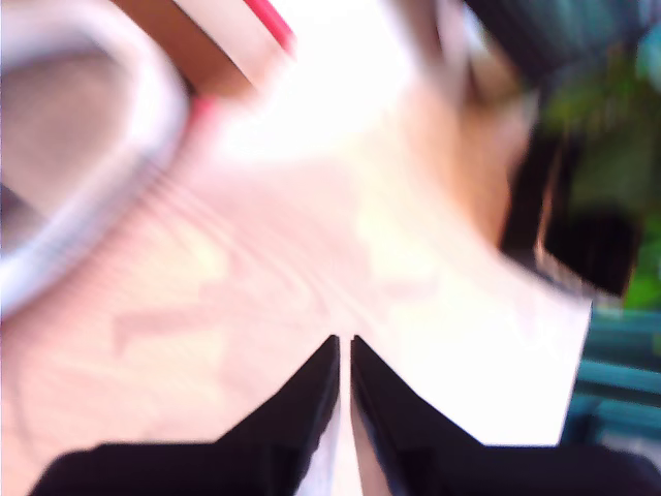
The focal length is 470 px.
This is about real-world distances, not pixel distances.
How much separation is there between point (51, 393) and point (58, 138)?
121 millimetres

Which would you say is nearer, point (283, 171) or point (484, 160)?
point (283, 171)

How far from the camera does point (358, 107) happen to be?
0.320 metres

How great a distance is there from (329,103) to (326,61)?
28 millimetres

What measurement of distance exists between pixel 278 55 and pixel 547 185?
0.862ft

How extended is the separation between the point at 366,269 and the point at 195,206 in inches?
4.67

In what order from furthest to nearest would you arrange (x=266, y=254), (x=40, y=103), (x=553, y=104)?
(x=553, y=104)
(x=266, y=254)
(x=40, y=103)

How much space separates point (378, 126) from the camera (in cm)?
32.8

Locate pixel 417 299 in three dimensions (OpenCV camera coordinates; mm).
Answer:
(58, 37, 337)

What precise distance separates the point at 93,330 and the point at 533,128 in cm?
36.8

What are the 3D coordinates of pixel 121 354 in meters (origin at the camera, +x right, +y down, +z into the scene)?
(-0.108, 0.054, 0.237)

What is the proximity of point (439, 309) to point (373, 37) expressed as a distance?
0.200 meters

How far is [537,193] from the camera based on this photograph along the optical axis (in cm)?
36.7

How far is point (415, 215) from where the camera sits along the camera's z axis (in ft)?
1.118

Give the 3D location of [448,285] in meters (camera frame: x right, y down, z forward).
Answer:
(0.084, 0.028, 0.353)

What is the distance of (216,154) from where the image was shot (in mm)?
267

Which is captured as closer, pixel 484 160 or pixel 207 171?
pixel 207 171

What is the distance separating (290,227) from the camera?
11.36 inches

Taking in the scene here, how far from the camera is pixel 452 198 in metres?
0.361

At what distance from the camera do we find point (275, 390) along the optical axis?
0.912 ft

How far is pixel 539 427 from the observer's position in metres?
0.398

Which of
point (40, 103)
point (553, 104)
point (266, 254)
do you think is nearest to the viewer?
point (40, 103)

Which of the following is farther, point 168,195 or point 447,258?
point 447,258
